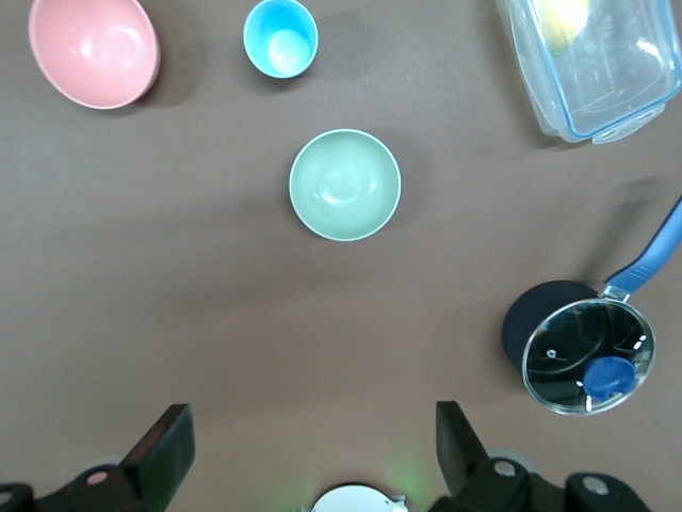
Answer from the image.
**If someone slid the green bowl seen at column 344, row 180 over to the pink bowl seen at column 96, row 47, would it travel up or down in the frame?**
Up.

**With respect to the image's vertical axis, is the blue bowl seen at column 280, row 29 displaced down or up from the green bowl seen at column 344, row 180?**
Up.

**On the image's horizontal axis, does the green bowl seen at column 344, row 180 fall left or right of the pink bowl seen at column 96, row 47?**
Right.

